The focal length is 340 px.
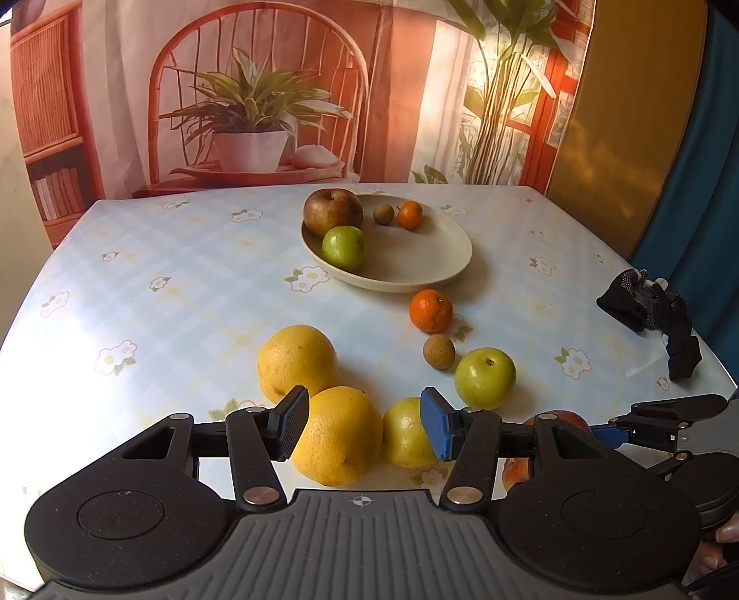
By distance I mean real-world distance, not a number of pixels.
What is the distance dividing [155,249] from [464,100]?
2.054 ft

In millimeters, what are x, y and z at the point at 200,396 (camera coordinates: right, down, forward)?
(-123, 64, 237)

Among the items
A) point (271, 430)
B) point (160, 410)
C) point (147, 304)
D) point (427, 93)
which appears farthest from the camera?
point (427, 93)

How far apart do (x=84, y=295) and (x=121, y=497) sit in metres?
0.366

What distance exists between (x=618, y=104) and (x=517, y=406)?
0.800 metres

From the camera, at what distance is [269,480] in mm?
66

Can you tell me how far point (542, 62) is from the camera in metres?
0.532

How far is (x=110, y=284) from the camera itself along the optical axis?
31.4cm

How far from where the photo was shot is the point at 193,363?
0.259m

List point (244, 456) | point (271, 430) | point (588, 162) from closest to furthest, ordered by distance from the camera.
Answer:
point (244, 456) < point (271, 430) < point (588, 162)

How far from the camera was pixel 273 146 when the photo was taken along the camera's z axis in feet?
1.882

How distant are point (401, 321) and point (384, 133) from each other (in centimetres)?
46.7

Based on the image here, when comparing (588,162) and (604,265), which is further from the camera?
(588,162)

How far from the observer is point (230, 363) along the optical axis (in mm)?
264

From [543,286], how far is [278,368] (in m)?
0.332

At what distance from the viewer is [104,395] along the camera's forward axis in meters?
0.220

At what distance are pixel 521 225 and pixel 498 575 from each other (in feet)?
1.802

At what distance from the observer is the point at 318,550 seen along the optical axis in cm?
4.7

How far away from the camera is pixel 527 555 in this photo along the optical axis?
41 mm

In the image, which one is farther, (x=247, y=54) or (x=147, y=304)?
(x=247, y=54)

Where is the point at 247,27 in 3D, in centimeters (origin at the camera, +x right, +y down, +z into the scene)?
(-18.9, -47.1, 40.4)

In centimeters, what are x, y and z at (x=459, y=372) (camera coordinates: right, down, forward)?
(7.1, 4.5, 24.5)
